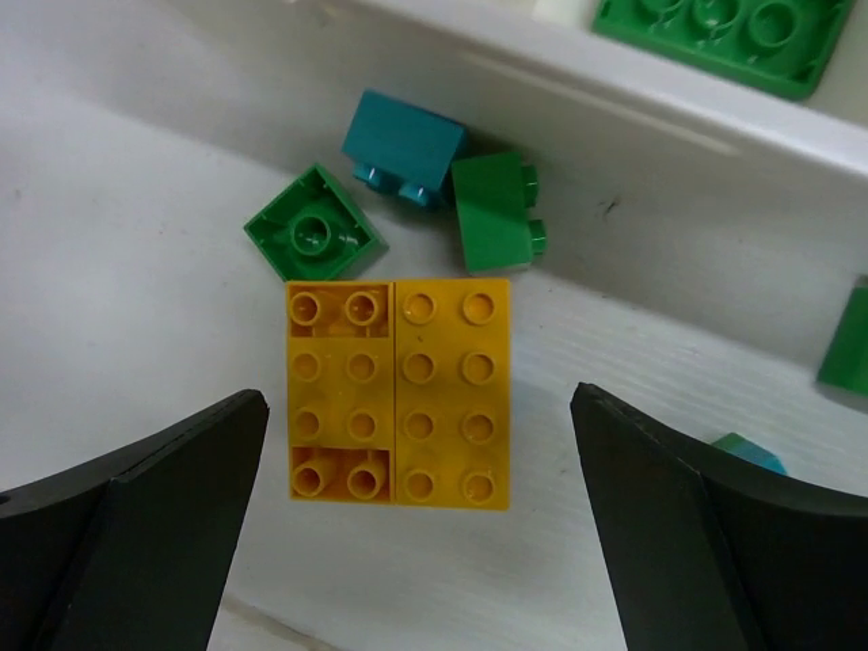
- Swiping on a touchscreen showing this image from the green lego at (315, 236) straight over to the yellow brick at (450, 322), would the swipe go right or left?
= right
- From the camera's view, which of left or right makes the statement 'the green lego at (315, 236) lies to the ___ of the yellow brick at (450, 322)' true?
= left
